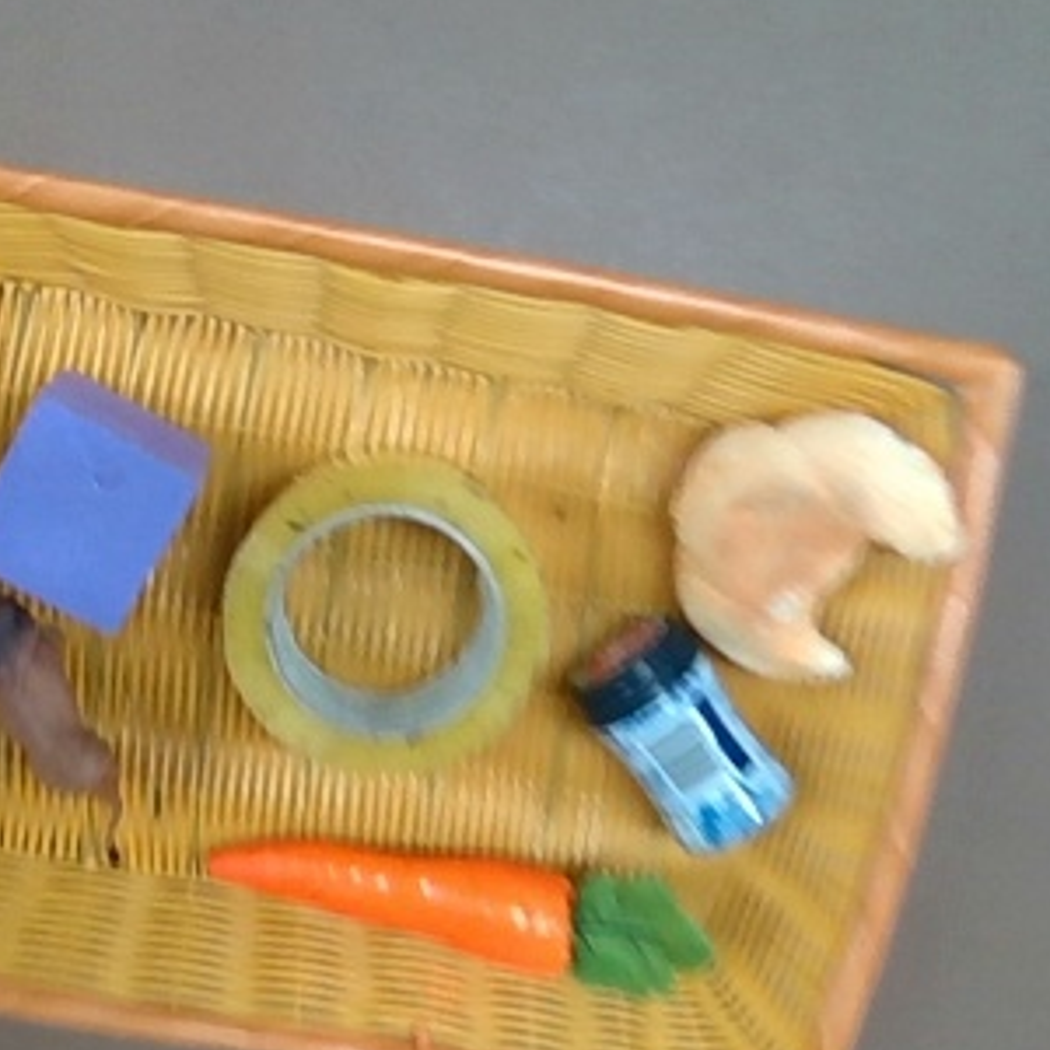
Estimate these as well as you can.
Query: If the aim is to nudge the tape so it ends up nearer the purple block at 92,495, should the gripper contact the tape on its right or left side from the camera's perspective?
Result: right
Query: Which direction, right or left, should a viewer glance to move from the tape over to the purple block at 92,495 in this picture?
Result: left
